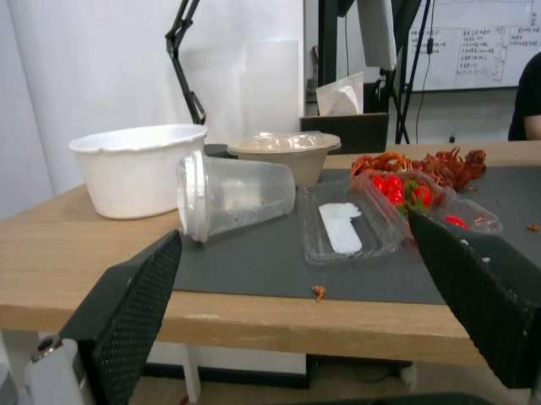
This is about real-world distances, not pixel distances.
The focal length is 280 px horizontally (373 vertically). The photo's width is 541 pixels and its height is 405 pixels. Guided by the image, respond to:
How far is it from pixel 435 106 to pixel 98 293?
10.065 feet

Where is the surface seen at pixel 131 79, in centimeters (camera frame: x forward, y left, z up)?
(87.4, 45.2, 30.8)

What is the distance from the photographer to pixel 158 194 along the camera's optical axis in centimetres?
44.6

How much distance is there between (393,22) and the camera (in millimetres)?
1243

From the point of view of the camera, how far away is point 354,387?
1.114m

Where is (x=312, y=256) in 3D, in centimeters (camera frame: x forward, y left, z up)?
(30.4, -4.6, -4.2)

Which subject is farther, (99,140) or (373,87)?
(373,87)

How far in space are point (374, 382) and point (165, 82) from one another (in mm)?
1166

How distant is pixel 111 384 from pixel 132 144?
0.576 m

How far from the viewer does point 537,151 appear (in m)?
0.676

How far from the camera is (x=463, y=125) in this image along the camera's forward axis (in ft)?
8.497

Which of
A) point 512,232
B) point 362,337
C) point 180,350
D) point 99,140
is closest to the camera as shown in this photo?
point 362,337

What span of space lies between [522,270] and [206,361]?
1.261m

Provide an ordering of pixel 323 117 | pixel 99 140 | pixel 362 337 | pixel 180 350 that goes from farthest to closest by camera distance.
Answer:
pixel 180 350, pixel 323 117, pixel 99 140, pixel 362 337

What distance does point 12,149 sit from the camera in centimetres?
91.1

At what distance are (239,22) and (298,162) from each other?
0.487 m

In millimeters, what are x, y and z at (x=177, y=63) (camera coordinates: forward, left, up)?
(769, 263, 305)

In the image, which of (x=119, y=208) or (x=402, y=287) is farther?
(x=119, y=208)

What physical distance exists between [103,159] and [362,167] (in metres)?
0.442

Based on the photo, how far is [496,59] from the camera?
7.379ft

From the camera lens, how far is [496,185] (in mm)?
493

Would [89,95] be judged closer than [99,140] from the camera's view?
No

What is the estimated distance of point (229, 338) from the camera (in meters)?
0.250
